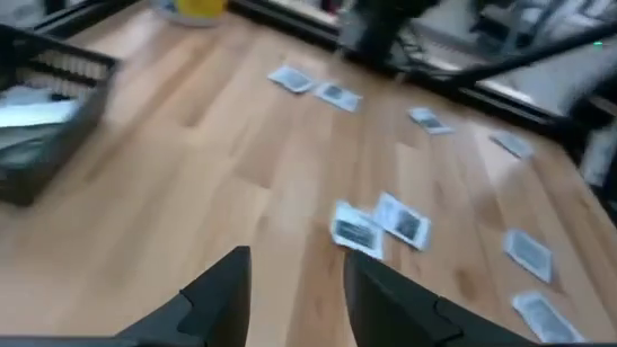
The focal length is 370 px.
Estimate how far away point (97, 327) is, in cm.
21.8
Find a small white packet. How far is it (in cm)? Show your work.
Location: (357, 232)
Edges: (333, 219), (382, 238)
Apparent size = √((382 − 333)² + (238 − 219)²) = 53 px
True size ≈ 4.8 cm
Distance = focal length × true size ÷ apparent size = 370 × 4.8 ÷ 53 = 33.5 cm
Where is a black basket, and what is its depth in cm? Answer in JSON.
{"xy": [3, 56], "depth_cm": 31.6}
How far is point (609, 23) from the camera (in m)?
0.512
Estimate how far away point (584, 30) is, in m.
0.524
